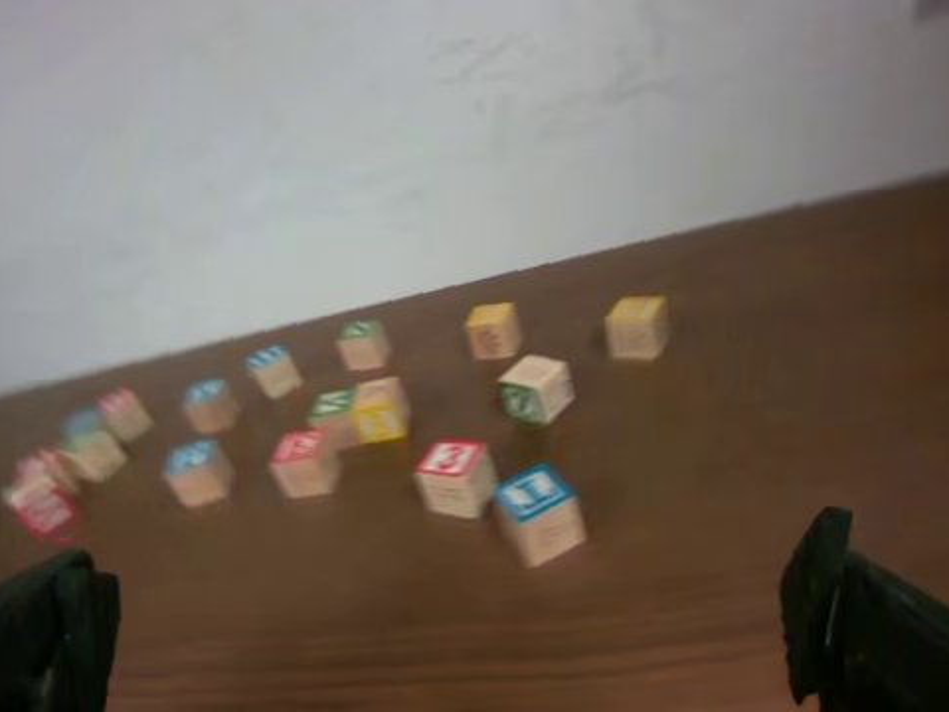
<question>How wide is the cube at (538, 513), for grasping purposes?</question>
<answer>3.8 cm.</answer>
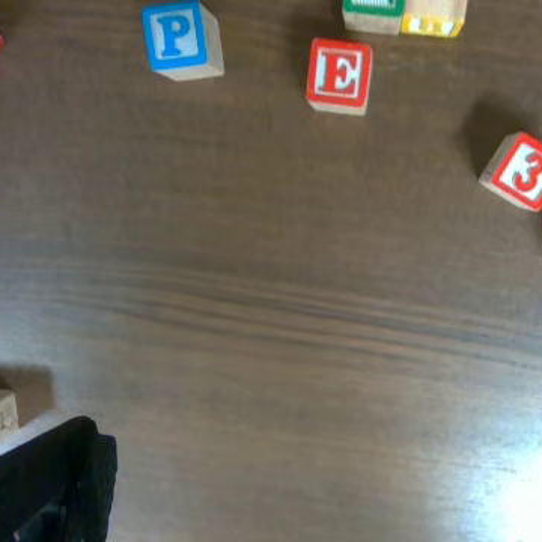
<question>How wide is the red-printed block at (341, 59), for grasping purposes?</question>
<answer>3.0 cm.</answer>
